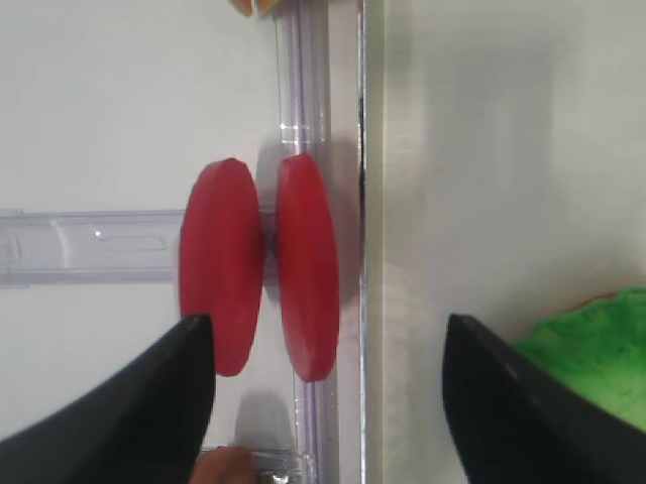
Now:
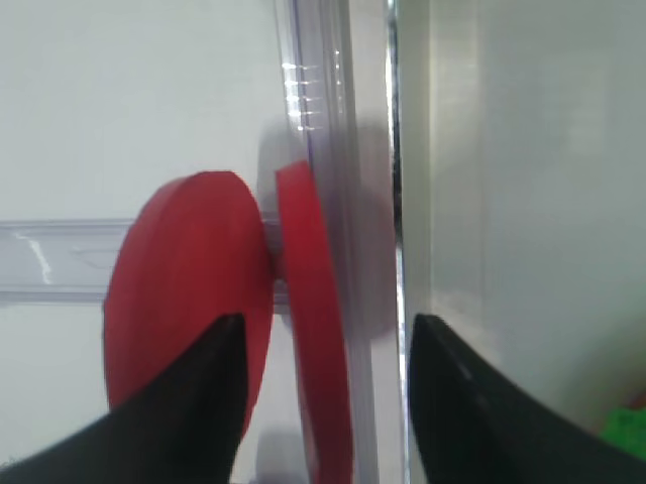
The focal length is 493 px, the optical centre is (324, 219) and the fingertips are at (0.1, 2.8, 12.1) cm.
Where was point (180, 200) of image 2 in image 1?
[220, 181]
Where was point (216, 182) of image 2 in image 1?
[238, 169]
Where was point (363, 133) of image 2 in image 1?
[336, 147]
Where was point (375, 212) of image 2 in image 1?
[343, 206]
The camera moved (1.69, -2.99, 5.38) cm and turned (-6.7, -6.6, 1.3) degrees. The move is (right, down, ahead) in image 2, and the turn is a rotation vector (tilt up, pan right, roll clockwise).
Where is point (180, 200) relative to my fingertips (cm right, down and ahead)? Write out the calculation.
Same point in image 1: (220, 181)
Lens distortion: small
Without the rotation = (220, 181) rotated by (6.7, 6.6, -1.3) degrees = (276, 125)
Parallax in x = 276 - 180 = 96 px
Pixels from centre = 276 - 324 = -48 px
Depth = (focal length · move right - pixels from centre · move ahead) / parallax = (493 · 1.69 - (-48) · 5.38) / 96 = (833.17 - (-258.24)) / 96 = 1091.41 / 96 = 11.4 cm
Right of the camera = (x - centre x) · depth / focal length = (180 - 324) · 11.4 / 493 = -3.3 cm
Down from the camera = (y - centre y) · depth / focal length = (200 - 219) · 11.4 / 493 = -0.4 cm
From the fingertips = (right, down, depth) - fingertips = (-3.3, -0.4, 11.4) - (0.1, 2.8, 12.1) = (-3.4, -3.2, -0.7) cm
Would the fingertips close on that exact spot? no
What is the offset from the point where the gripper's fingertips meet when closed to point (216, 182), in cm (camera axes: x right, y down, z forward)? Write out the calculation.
Same point in image 1: (238, 169)
Lens distortion: small
Without the rotation = (238, 169) rotated by (6.7, 6.6, -1.3) degrees = (293, 112)
Parallax in x = 293 - 216 = 77 px
Pixels from centre = 293 - 324 = -31 px
Depth = (focal length · move right - pixels from centre · move ahead) / parallax = (493 · 1.69 - (-31) · 5.38) / 77 = (833.17 - (-166.78)) / 77 = 999.95 / 77 = 13.0 cm
Right of the camera = (x - centre x) · depth / focal length = (216 - 324) · 13.0 / 493 = -2.8 cm
Down from the camera = (y - centre y) · depth / focal length = (182 - 219) · 13.0 / 493 = -1.0 cm
From the fingertips = (right, down, depth) - fingertips = (-2.8, -1.0, 13.0) - (0.1, 2.8, 12.1) = (-2.9, -3.8, 0.9) cm
Would the fingertips close on that exact spot? no
